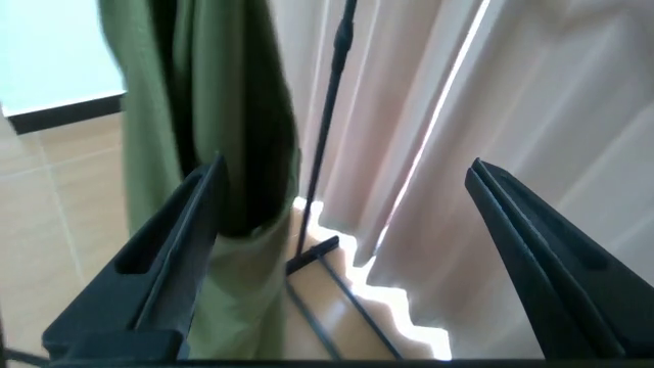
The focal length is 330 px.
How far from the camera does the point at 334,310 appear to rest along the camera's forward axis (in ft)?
3.34
